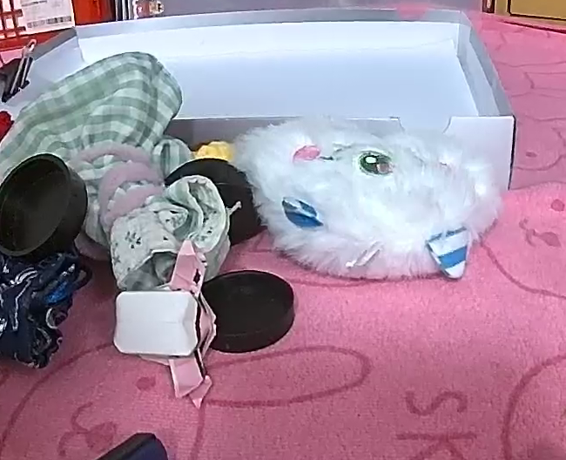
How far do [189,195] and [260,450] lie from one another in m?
0.083

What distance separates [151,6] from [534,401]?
1.697 ft

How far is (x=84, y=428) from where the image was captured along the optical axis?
171mm

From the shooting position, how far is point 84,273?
205 millimetres

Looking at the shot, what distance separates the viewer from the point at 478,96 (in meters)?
0.351

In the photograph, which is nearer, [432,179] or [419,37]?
[432,179]

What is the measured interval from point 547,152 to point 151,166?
19.7 cm

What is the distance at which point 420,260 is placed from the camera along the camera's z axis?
0.204 metres

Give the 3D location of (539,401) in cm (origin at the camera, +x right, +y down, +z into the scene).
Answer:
(7.0, 4.7, 16.5)

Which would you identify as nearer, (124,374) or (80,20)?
(124,374)

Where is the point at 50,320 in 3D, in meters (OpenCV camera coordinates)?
(-0.069, 0.025, 0.181)

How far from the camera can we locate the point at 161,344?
7.11 inches

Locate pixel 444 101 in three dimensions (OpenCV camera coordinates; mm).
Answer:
(91, -75, 360)

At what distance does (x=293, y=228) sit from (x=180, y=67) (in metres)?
0.269

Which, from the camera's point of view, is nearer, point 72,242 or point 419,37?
point 72,242

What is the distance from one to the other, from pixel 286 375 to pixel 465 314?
0.200 ft

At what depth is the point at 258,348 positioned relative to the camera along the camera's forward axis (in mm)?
194

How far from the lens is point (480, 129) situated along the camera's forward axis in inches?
9.90

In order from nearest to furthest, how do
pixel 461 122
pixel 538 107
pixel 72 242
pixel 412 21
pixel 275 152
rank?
pixel 72 242, pixel 275 152, pixel 461 122, pixel 538 107, pixel 412 21

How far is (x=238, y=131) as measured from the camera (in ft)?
0.873

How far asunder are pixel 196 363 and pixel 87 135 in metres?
0.090

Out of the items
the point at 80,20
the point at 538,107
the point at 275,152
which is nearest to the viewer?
the point at 275,152

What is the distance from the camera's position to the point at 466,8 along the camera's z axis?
543 mm
